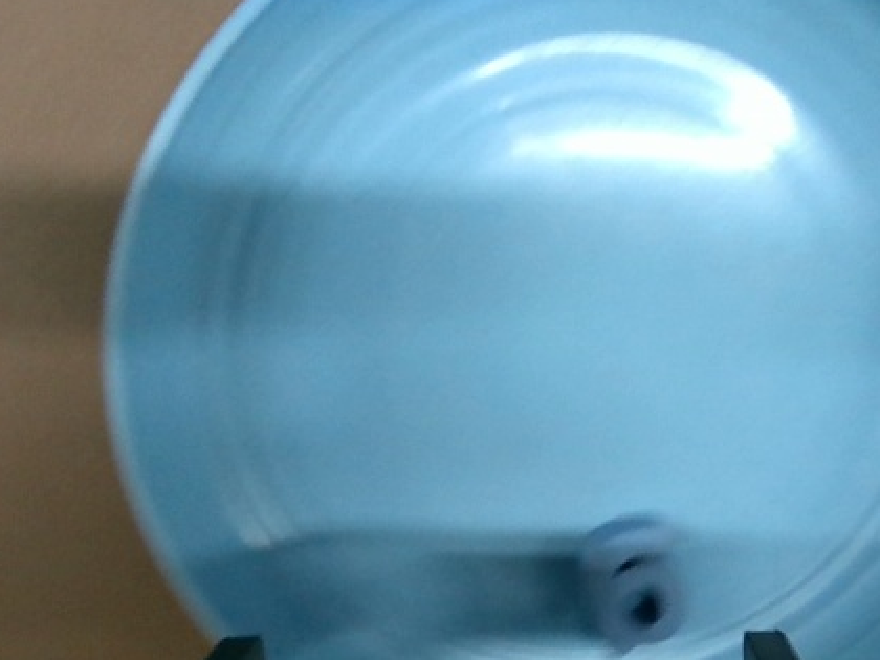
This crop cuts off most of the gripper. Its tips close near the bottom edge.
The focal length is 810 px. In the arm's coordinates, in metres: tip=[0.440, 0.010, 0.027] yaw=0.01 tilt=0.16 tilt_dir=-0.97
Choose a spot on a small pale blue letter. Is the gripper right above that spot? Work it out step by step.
Small pale blue letter: pixel (627, 587)
Spot straight below the gripper: (501, 570)
Error right in the picture: about 0.030 m
Error up in the picture: about -0.003 m
Picture right, in the arm's axes = (cos(yaw), sin(yaw)) = (cos(0.01), sin(0.01)) = (1.000, 0.010)
Picture up, in the arm's axes = (-sin(yaw), cos(yaw)) = (-0.010, 1.000)
Move = error right * picture right + error up * picture up = 0.030 * (1.000, 0.010) + (-0.003) * (-0.010, 1.000) = (0.030, -0.003) m
New position = tip + move = (0.440, 0.010) + (0.030, -0.003) = (0.470, 0.007) m
Distance to move = sqrt(0.030^2 + (-0.003)^2) = 0.030 m
Lined up (within 0.02 m)? 0.030 >= 0.02, so no
